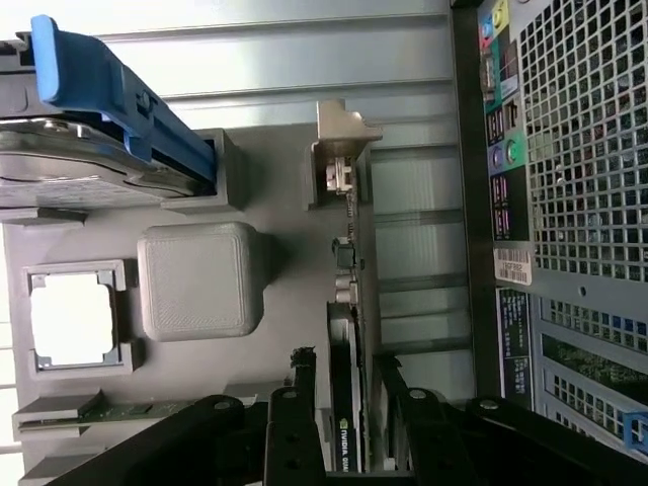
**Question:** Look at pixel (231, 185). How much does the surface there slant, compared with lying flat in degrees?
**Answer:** ~86 deg.

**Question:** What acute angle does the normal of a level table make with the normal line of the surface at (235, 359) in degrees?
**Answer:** ~2 deg.

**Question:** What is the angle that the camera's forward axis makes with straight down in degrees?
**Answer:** ~1 deg.

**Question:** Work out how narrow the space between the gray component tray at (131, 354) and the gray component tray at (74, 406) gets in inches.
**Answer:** ~0.4 inches.

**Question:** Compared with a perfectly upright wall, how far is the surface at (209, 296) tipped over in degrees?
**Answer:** ~89 deg.

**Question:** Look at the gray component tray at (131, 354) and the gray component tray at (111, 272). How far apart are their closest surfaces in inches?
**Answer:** ~1.2 inches.

